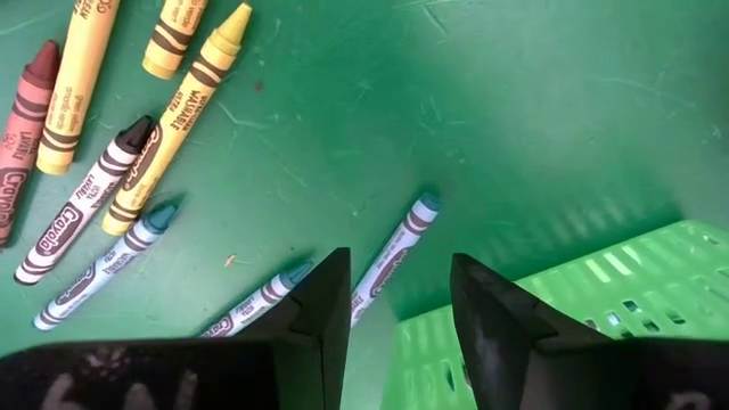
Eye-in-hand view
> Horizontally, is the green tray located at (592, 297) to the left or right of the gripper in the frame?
right
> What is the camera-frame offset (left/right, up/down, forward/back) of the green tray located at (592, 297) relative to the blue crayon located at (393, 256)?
0.069 m right, 0.013 m down and 0.010 m back
